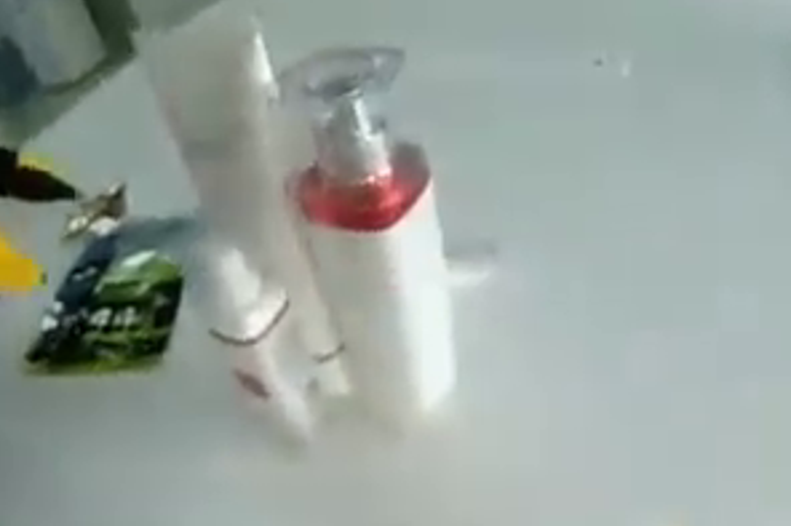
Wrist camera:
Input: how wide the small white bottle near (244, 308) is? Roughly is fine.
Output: Approximately 3 centimetres.
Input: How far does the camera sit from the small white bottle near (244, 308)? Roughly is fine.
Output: Approximately 20 centimetres.
